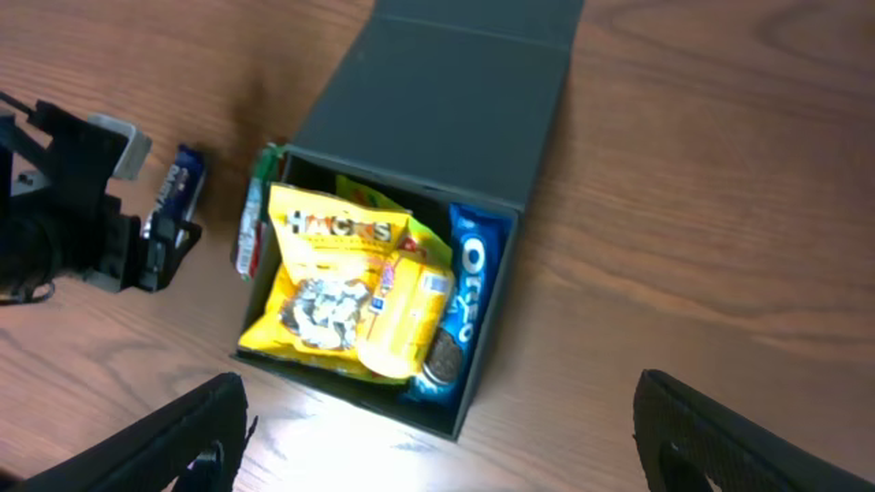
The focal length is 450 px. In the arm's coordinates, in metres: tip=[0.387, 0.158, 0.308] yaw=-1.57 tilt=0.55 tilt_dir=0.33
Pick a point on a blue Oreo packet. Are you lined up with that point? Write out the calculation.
Blue Oreo packet: at (481, 230)
Spot straight below the gripper: (499, 316)
Error right in the image ≈ -0.014 m
Error up in the image ≈ 0.072 m
Image right, in the arm's axes = (cos(yaw), sin(yaw)) = (cos(-1.57), sin(-1.57)) = (0.001, -1.000)
Image up, in the arm's axes = (-sin(yaw), cos(yaw)) = (1.000, 0.001)
Move = error right × image right + error up × image up = -0.014 × (0.001, -1.000) + 0.072 × (1.000, 0.001) = (0.072, 0.014) m
Goal = tip + move = (0.387, 0.158) + (0.072, 0.014) = (0.459, 0.172) m
Distance to move = √(0.072² + 0.014²) = 0.073 m
Lined up (within 0.02 m)? 0.073 ≥ 0.02, so no
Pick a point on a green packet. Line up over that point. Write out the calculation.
Green packet: at (424, 241)
Spot straight below the gripper: (499, 316)
Error right in the image ≈ -0.063 m
Error up in the image ≈ 0.063 m
Image right, in the arm's axes = (cos(yaw), sin(yaw)) = (cos(-1.57), sin(-1.57)) = (0.001, -1.000)
Image up, in the arm's axes = (-sin(yaw), cos(yaw)) = (1.000, 0.001)
Move = error right × image right + error up × image up = -0.063 × (0.001, -1.000) + 0.063 × (1.000, 0.001) = (0.063, 0.063) m
Goal = tip + move = (0.387, 0.158) + (0.063, 0.063) = (0.450, 0.221) m
Distance to move = √(0.063² + 0.063²) = 0.089 m
Lined up before moving (within 0.02 m)? 0.089 ≥ 0.02, so no
